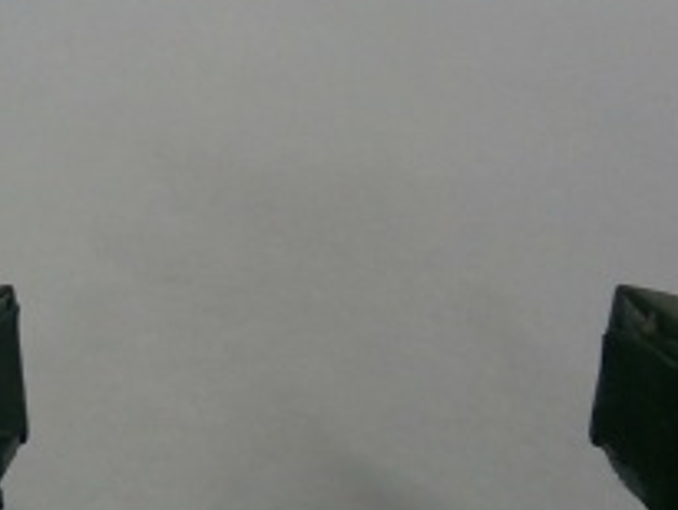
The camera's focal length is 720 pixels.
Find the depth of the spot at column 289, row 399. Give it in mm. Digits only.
144
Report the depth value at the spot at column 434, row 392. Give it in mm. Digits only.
149
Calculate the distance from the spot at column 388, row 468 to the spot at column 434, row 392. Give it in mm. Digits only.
19
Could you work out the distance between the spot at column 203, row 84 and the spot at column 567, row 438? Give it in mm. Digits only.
126
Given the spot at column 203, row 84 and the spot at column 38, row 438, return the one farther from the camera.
spot at column 203, row 84
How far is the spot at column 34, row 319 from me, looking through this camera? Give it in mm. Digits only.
147
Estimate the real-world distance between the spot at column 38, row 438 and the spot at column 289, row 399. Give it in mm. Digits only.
50
